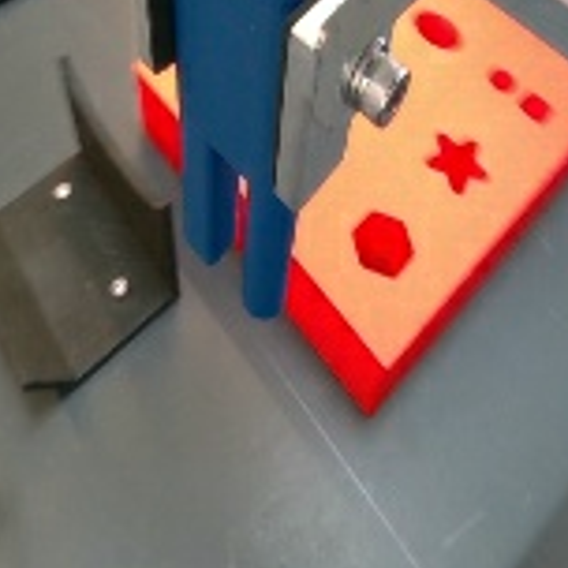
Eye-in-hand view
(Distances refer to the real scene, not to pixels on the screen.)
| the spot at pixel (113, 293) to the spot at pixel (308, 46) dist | 285 millimetres |
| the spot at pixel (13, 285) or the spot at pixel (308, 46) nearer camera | The spot at pixel (308, 46) |
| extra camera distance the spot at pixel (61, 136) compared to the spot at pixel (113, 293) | 60 millimetres |
